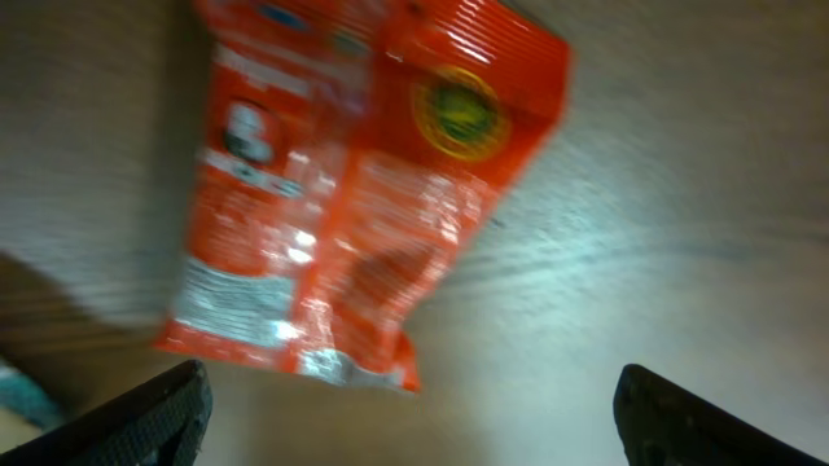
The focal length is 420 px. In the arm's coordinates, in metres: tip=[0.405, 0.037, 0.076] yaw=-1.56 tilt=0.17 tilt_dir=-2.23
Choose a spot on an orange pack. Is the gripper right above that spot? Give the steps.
Orange pack: pixel (386, 102)
Going straight down, the gripper lands at: (391, 262)
Offset right in the image ~ 0.001 m
Offset up in the image ~ 0.050 m
Image right, in the arm's axes = (cos(yaw), sin(yaw)) = (cos(-1.56), sin(-1.56)) = (0.011, -1.000)
Image up, in the arm's axes = (-sin(yaw), cos(yaw)) = (1.000, 0.011)
Move = offset right * image right + offset up * image up = 0.001 * (0.011, -1.000) + 0.050 * (1.000, 0.011) = (0.050, 0.000) m
New position = tip + move = (0.405, 0.037) + (0.050, 0.000) = (0.455, 0.037) m
Distance to move = sqrt(0.050**2 + 0.000**2) = 0.050 m
Lined up (within 0.02 m)? 0.050 >= 0.02, so no
